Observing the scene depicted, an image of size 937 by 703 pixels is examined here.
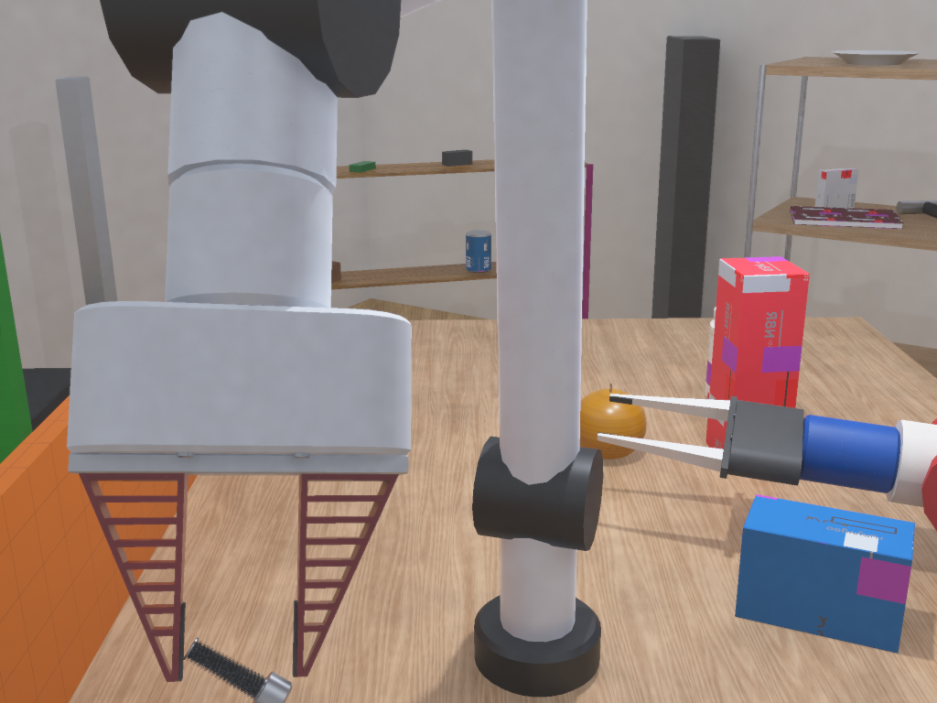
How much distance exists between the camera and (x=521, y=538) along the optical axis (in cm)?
70.0

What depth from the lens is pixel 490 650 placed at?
72.0 centimetres

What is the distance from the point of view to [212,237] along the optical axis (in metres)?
0.31

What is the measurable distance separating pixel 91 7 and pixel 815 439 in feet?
10.20

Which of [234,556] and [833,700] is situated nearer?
[833,700]

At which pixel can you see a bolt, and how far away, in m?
(240, 675), 0.311 m

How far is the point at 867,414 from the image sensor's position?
1199 mm

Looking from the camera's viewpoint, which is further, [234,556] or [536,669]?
[234,556]

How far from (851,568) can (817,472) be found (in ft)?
0.41

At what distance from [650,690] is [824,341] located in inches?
33.75

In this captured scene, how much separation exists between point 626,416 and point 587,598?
262 mm

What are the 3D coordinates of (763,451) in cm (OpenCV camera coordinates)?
(25.1, 8.5, 86.4)

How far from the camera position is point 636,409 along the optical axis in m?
1.06

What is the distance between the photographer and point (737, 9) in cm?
358.3

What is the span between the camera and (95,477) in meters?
0.30

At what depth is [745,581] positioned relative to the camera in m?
0.80

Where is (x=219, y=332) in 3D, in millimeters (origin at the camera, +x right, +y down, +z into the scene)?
(-74, -6, 303)

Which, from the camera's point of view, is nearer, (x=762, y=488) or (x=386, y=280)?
(x=762, y=488)
